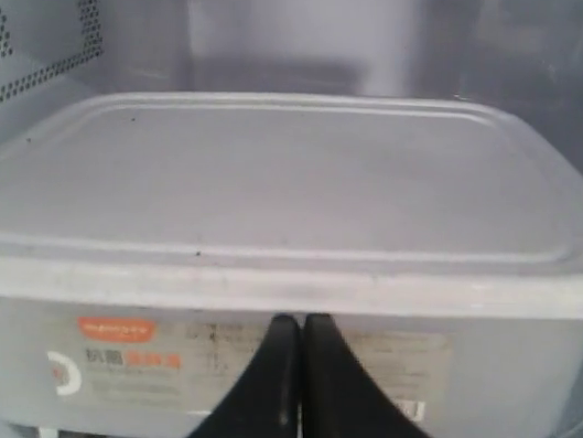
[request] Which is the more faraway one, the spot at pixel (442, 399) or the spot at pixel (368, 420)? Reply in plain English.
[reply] Of the spot at pixel (442, 399) and the spot at pixel (368, 420), the one with the larger depth is the spot at pixel (442, 399).
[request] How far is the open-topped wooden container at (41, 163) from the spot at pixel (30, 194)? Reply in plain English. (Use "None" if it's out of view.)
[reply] None
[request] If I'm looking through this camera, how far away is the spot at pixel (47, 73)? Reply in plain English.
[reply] Relative to the camera, the spot at pixel (47, 73) sits at a depth of 26.9 centimeters.
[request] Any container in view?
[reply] Yes.
